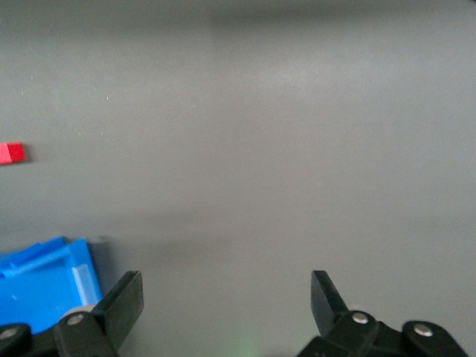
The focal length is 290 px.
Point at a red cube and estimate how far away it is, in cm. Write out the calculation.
Pixel: (13, 153)
Edges: (12, 143), (13, 163)
Size in the image = √((13 − 12)² + (163 − 143)²) = 20 px
Physical size ≈ 4.0 cm
Distance = focal length × physical size / size in the image = 290 × 4.0 / 20 = 58.0 cm
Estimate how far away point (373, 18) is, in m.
0.533
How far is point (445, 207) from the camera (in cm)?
60.4
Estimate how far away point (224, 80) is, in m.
0.555
